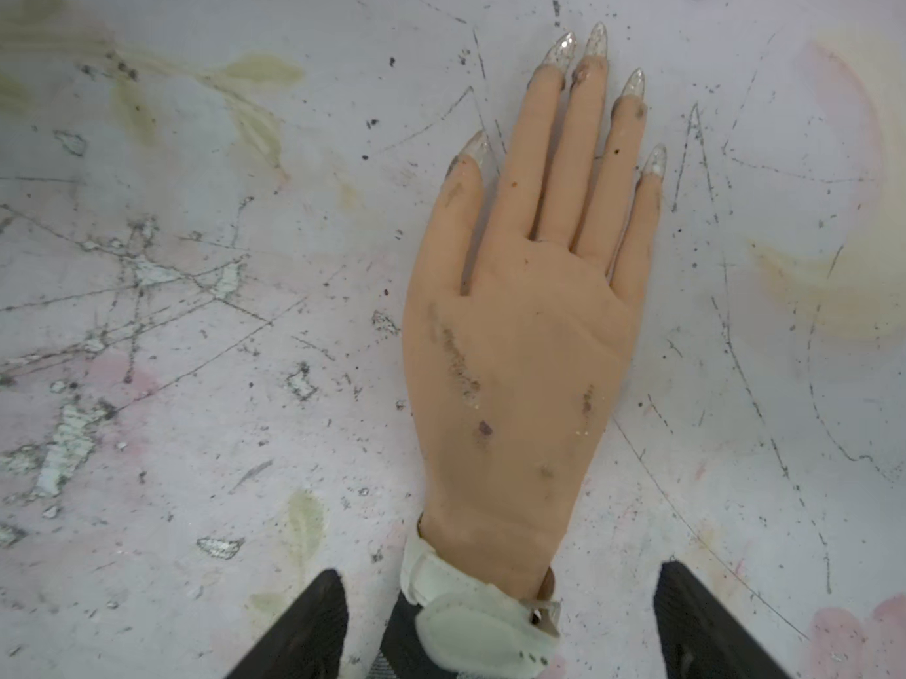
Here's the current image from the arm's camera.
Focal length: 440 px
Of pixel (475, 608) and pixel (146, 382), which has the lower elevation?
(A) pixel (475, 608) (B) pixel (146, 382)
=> B
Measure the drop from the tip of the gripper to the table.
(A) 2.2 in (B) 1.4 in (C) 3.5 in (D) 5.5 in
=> C
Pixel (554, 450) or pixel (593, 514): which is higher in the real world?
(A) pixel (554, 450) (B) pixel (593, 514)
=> A
